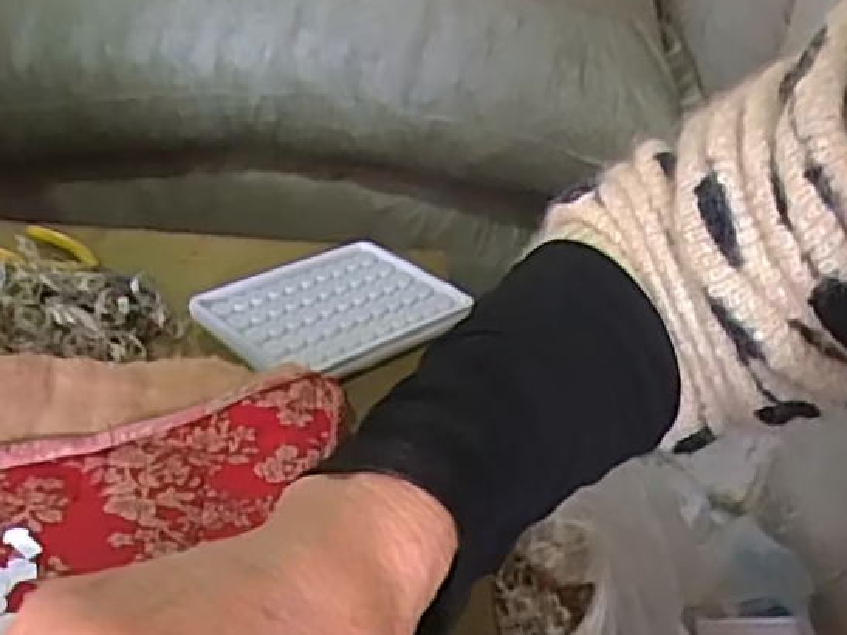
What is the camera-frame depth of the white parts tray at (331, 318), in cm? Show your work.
Edge pixels: (189, 309), (473, 301)
True size across the line of sight: about 15.9 cm
Size in pixels = sqrt((473 - 189)^2 + (309 - 301)^2) = 284 px
Focal length: about 890 px
Distance from the camera = focal length * true size / size in pixels = 890 * 15.9 / 284 = 49.8 cm
